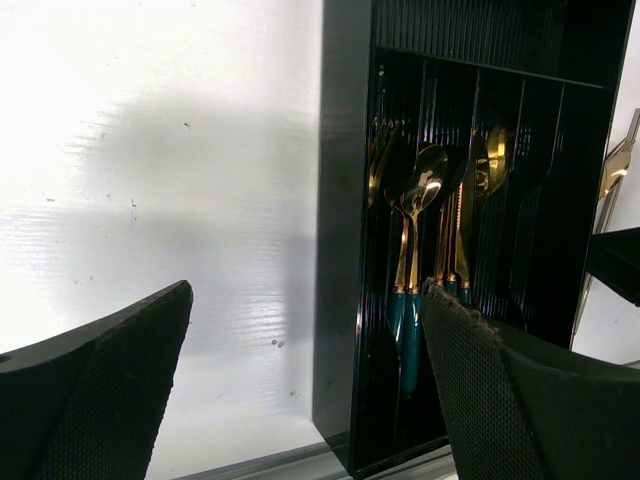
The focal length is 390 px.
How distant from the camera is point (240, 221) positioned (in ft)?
0.739

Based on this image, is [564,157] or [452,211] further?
[564,157]

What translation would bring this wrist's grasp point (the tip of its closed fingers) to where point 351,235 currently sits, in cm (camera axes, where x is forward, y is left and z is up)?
(6.0, -2.3, 2.1)

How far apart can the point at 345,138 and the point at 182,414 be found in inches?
7.33

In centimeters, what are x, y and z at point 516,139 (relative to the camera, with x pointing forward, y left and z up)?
(26.7, -13.4, 7.1)

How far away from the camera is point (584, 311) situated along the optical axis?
417mm

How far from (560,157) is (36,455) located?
1.160 feet

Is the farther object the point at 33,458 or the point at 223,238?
the point at 223,238

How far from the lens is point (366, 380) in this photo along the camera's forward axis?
277 millimetres

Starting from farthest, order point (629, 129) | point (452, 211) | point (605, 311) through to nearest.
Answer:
1. point (605, 311)
2. point (629, 129)
3. point (452, 211)

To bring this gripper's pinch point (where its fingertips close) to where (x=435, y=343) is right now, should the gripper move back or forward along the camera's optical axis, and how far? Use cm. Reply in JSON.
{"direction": "back", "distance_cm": 2.6}

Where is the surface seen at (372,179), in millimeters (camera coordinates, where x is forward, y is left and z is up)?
(251, -33, 41)

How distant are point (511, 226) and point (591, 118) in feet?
0.316

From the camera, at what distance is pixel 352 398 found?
224 mm

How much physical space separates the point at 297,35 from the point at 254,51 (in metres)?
0.028

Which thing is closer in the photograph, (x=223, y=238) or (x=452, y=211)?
(x=223, y=238)

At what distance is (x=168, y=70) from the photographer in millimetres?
193

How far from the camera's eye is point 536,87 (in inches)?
10.50

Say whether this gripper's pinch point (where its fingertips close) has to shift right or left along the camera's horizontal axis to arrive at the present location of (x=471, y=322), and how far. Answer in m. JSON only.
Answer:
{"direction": "right", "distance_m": 0.045}

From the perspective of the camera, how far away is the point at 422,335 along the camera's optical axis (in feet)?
0.936

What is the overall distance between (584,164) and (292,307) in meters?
0.246

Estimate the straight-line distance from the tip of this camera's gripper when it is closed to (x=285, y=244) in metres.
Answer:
0.094

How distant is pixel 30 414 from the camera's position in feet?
0.216

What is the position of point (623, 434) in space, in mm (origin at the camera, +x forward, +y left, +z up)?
(52, -41, -26)

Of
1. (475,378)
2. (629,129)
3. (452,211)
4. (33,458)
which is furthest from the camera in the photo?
(629,129)

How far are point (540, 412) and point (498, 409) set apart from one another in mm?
16

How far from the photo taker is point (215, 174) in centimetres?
21.3
